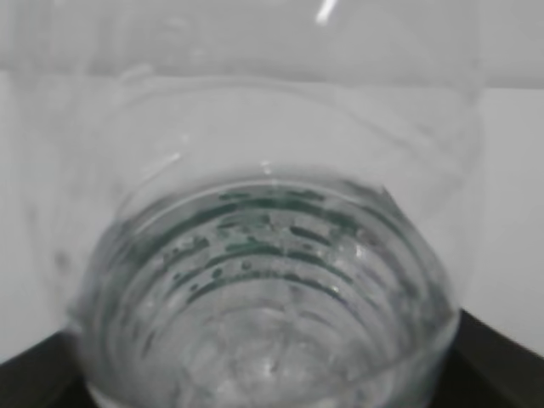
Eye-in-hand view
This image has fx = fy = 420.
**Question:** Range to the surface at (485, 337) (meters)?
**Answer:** around 0.078 m

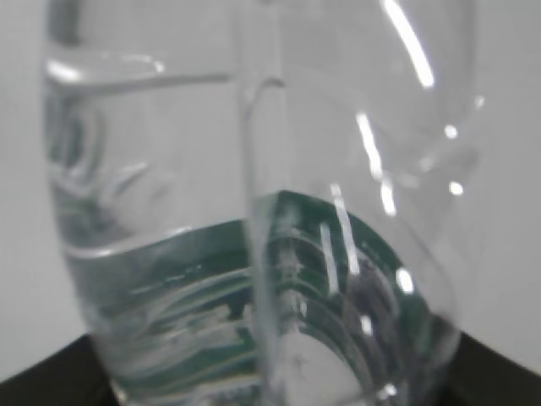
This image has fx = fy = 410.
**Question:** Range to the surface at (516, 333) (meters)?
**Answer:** around 0.303 m

